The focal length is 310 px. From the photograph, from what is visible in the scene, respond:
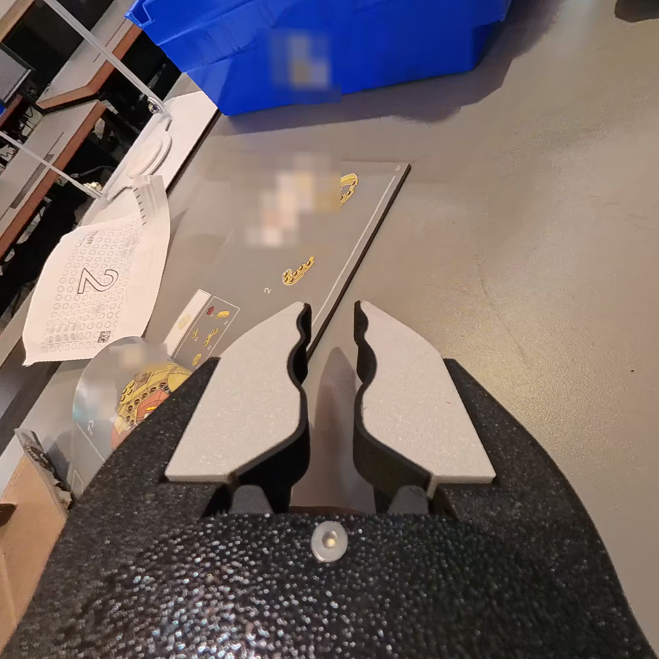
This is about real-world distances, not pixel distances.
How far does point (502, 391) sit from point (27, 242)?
1834 mm

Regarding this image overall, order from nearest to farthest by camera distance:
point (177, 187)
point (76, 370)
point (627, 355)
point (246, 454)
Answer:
point (246, 454), point (627, 355), point (76, 370), point (177, 187)

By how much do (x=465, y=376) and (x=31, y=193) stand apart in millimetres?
1646

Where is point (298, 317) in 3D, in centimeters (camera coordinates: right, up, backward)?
(-1.1, 0.4, -11.3)

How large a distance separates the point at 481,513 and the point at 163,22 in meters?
0.383

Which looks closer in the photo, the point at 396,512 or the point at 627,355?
the point at 396,512

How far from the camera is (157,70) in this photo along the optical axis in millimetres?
1496

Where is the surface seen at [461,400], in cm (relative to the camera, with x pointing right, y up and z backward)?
(3.4, -1.9, -7.9)

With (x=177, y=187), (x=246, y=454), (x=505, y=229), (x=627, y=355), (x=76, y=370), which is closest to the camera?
(x=246, y=454)

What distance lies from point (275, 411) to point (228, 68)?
330mm

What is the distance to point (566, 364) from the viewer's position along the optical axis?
0.394ft

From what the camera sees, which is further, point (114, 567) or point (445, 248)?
point (445, 248)

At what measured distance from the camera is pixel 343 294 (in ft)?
0.596

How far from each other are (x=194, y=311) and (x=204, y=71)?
234 mm

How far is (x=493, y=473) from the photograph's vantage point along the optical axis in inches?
2.45

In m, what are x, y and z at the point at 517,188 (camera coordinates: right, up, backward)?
(0.097, 0.072, -0.157)

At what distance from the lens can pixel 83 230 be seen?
345mm

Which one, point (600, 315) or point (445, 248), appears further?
point (445, 248)

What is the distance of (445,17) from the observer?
178 millimetres

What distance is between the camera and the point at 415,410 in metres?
0.076

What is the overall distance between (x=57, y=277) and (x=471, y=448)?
398mm

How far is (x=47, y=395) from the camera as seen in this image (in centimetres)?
29.5

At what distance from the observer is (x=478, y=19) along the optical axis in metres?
0.172
